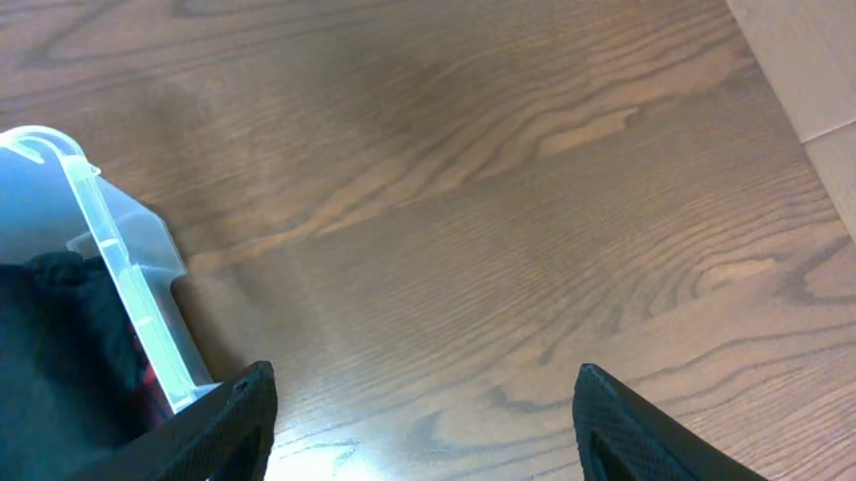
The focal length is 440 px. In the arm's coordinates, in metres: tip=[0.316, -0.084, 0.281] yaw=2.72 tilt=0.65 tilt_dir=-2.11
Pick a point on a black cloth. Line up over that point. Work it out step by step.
Black cloth: pixel (43, 378)
Going straight down, the gripper lands at: (397, 349)
Offset right in the image ≈ -0.210 m
Offset up in the image ≈ -0.014 m
Image right, in the arm's axes = (cos(yaw), sin(yaw)) = (cos(2.72), sin(2.72)) = (-0.912, 0.409)
Image up, in the arm's axes = (-sin(yaw), cos(yaw)) = (-0.409, -0.912)
Move = offset right × image right + offset up × image up = -0.210 × (-0.912, 0.409) + (-0.014) × (-0.409, -0.912) = (0.197, -0.073) m
Target = tip + move = (0.316, -0.084) + (0.197, -0.073) = (0.513, -0.157) m
Distance to move = √(0.197² + (-0.073)²) = 0.210 m
Lined up before moving (within 0.02 m)? 0.210 ≥ 0.02, so no
